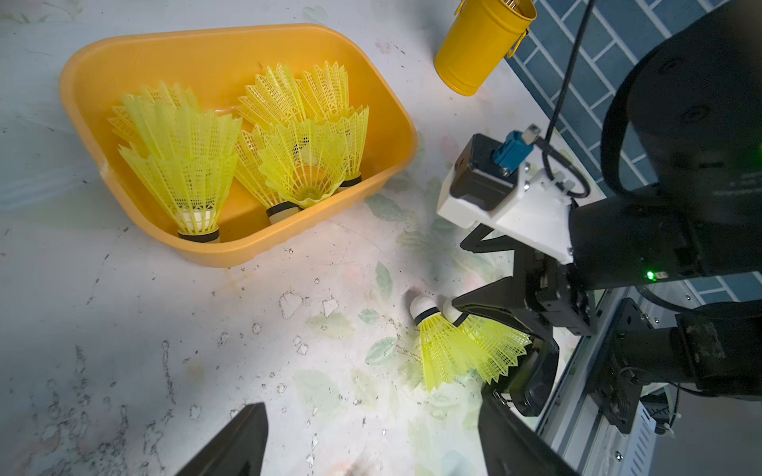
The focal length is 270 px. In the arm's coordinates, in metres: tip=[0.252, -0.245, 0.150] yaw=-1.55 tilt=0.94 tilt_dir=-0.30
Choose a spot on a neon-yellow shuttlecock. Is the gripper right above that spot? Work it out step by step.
Neon-yellow shuttlecock: pixel (303, 167)
Spot straight below the gripper: (302, 390)
Offset right in the picture ≈ -0.025 m
Offset up in the picture ≈ 0.162 m
Picture right, in the arm's axes = (cos(yaw), sin(yaw)) = (cos(-1.55), sin(-1.55)) = (0.021, -1.000)
Picture up, in the arm's axes = (-sin(yaw), cos(yaw)) = (1.000, 0.021)
Move = offset right × picture right + offset up × picture up = -0.025 × (0.021, -1.000) + 0.162 × (1.000, 0.021) = (0.161, 0.028) m
New position = tip + move = (0.252, -0.245) + (0.161, 0.028) = (0.413, -0.217) m
Distance to move = √(0.161² + 0.028²) = 0.163 m
Lined up (within 0.02 m)? 0.163 ≥ 0.02, so no
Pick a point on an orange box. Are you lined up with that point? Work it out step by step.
Orange box: pixel (210, 60)
Spot straight below the gripper: (302, 390)
Offset right in the picture ≈ -0.109 m
Offset up in the picture ≈ 0.238 m
Picture right, in the arm's axes = (cos(yaw), sin(yaw)) = (cos(-1.55), sin(-1.55)) = (0.021, -1.000)
Picture up, in the arm's axes = (-sin(yaw), cos(yaw)) = (1.000, 0.021)
Move = offset right × picture right + offset up × picture up = -0.109 × (0.021, -1.000) + 0.238 × (1.000, 0.021) = (0.236, 0.114) m
New position = tip + move = (0.252, -0.245) + (0.236, 0.114) = (0.488, -0.131) m
Distance to move = √(0.236² + 0.114²) = 0.262 m
Lined up (within 0.02 m)? 0.262 ≥ 0.02, so no
